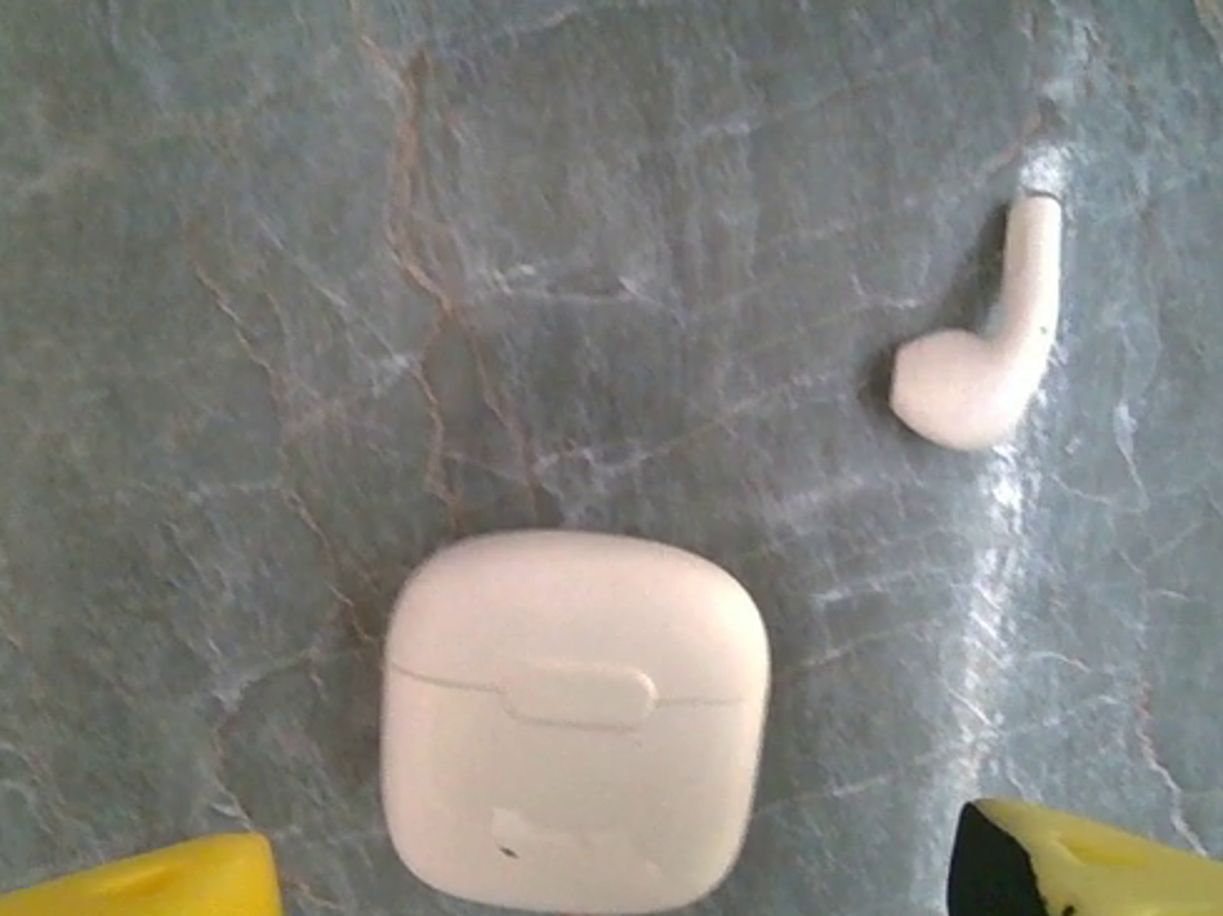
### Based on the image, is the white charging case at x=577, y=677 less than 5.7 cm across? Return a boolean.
true

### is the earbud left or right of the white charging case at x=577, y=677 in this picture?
right

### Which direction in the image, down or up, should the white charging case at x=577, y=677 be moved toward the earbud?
up

